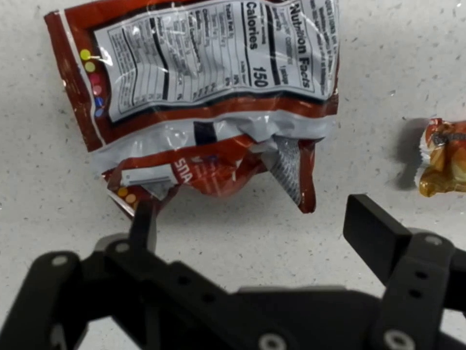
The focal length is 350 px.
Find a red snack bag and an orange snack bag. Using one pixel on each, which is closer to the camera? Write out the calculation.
Red snack bag: pixel (198, 78), depth: about 17.0 cm
Orange snack bag: pixel (455, 142), depth: about 19.6 cm
Depths: 17.0 < 19.6
Closer: red snack bag
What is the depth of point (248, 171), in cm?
18.7
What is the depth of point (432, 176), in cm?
21.0
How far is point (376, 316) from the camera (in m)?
0.07
